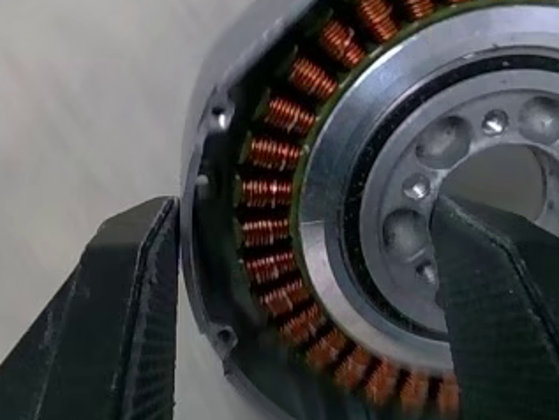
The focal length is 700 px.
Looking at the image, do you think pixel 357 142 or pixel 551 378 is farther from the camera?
pixel 357 142

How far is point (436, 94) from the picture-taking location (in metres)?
0.09

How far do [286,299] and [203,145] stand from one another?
0.085 ft

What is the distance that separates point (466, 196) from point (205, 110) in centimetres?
3.9

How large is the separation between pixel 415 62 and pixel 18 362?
0.195 feet

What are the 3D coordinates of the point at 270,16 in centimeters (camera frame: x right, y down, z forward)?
(-0.1, -2.4, 8.7)

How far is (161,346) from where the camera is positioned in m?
0.07

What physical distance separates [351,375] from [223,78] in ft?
0.16

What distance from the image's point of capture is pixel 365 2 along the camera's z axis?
87mm

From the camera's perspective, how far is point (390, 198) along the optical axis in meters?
0.10

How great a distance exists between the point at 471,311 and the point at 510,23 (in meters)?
0.04

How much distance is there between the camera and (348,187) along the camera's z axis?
0.317 feet

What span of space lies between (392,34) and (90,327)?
0.170 feet

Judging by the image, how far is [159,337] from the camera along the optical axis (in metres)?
0.07

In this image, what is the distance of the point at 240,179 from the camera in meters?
0.09

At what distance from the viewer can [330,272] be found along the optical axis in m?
0.10

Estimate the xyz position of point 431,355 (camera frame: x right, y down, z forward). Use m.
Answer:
(0.022, 0.021, 0.106)

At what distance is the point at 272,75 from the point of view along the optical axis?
3.56 inches

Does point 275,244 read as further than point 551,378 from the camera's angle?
Yes

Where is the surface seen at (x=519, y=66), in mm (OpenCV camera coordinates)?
(31, -19, 93)

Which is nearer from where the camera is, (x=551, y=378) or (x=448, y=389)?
(x=551, y=378)
